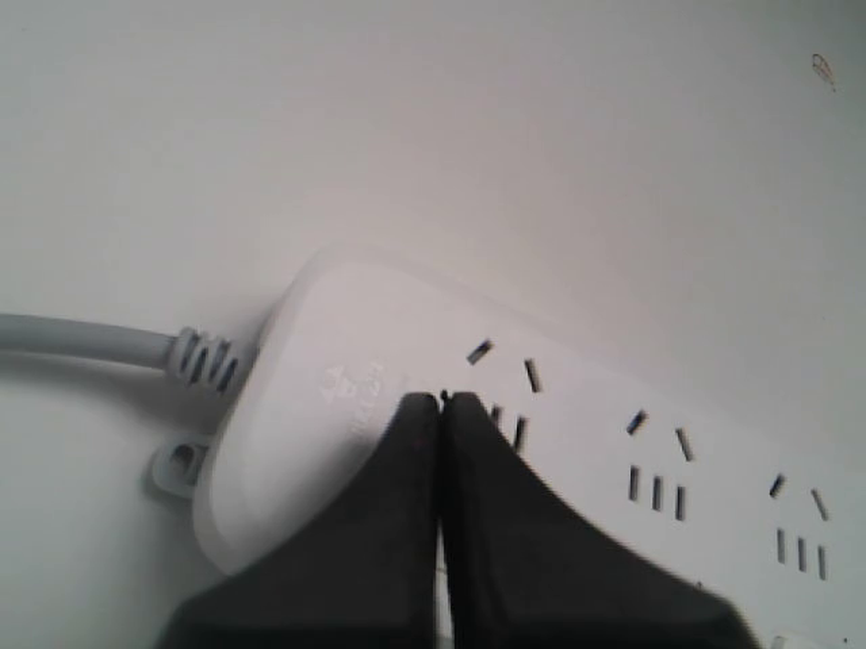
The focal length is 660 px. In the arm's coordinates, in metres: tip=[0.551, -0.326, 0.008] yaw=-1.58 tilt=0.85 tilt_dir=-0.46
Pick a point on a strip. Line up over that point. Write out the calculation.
Strip: pixel (338, 325)
Going straight down, the gripper lands at: (359, 492)
Error right in the picture ≈ -0.015 m
Error up in the picture ≈ 0.031 m
Picture right, in the arm's axes = (cos(yaw), sin(yaw)) = (cos(-1.58), sin(-1.58)) = (-0.009, -1.000)
Picture up, in the arm's axes = (-sin(yaw), cos(yaw)) = (1.000, -0.009)
Move = error right × picture right + error up × picture up = -0.015 × (-0.009, -1.000) + 0.031 × (1.000, -0.009) = (0.031, 0.015) m
Target = tip + move = (0.551, -0.326) + (0.031, 0.015) = (0.582, -0.311) m
Distance to move = √(0.031² + 0.015²) = 0.034 m
Lined up already (within 0.02 m)? 0.034 ≥ 0.02, so no
